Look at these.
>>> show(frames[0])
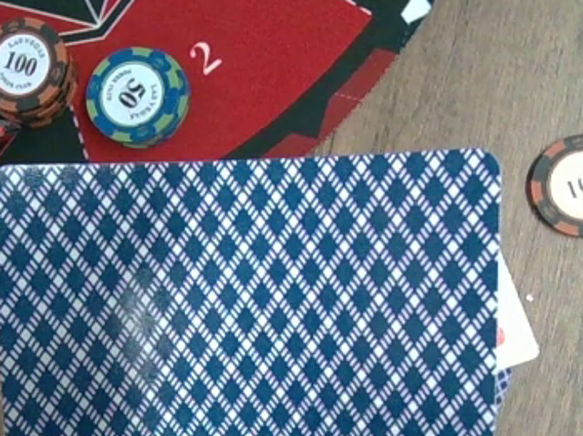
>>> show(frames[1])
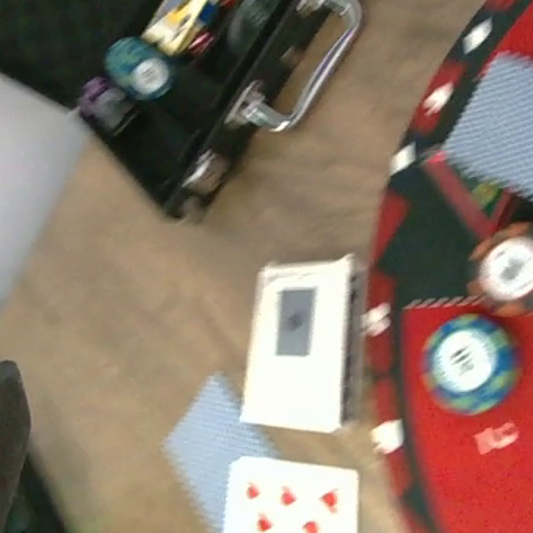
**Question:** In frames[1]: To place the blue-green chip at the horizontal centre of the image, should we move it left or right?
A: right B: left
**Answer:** B: left

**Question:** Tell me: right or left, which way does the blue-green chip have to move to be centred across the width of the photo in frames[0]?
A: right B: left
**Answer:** A: right

